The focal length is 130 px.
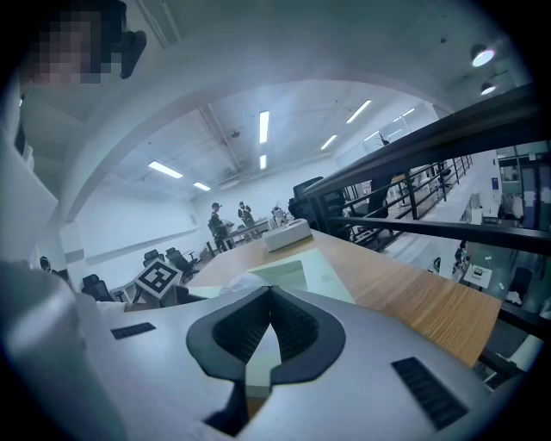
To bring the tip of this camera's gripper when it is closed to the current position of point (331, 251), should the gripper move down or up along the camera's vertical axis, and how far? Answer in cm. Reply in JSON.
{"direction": "down", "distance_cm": 5.1}

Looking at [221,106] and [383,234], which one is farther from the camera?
[221,106]

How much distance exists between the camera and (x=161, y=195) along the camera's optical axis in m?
3.776

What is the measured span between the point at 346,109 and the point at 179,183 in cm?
630.1

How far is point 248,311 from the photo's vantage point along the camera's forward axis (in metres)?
0.077

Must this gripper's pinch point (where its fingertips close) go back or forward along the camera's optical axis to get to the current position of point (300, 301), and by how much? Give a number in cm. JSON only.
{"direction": "back", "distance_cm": 3.1}

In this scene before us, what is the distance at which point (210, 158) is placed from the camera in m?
3.641

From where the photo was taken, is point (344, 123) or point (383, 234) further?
point (344, 123)

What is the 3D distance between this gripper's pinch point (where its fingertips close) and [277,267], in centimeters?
27.3

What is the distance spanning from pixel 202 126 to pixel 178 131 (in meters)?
0.565

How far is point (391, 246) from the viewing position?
1.369 meters

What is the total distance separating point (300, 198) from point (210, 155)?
3.689 meters

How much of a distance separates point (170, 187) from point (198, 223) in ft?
6.119

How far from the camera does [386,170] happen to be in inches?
11.29

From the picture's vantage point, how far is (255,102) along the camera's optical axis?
2320 millimetres

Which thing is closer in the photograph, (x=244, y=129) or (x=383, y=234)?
(x=383, y=234)

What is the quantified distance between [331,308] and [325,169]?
244.90 inches

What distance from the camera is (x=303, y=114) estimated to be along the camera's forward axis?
3.143m

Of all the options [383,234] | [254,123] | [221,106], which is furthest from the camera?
[254,123]

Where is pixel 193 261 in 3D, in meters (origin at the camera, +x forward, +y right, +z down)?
(3.656, -2.511, 1.246)

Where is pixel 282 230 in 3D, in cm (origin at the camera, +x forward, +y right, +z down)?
(68.7, 5.2, 4.5)

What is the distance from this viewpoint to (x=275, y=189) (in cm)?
517.6

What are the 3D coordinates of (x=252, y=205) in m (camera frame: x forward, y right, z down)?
(5.107, -0.805, -0.654)

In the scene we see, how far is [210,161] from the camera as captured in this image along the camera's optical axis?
3805 millimetres

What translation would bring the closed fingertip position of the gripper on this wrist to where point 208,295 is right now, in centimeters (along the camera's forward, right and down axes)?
(29.2, -22.0, 20.8)

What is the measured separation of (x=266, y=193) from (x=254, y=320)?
5224 millimetres

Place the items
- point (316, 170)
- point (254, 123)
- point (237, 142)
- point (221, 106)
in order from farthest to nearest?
point (316, 170), point (237, 142), point (254, 123), point (221, 106)
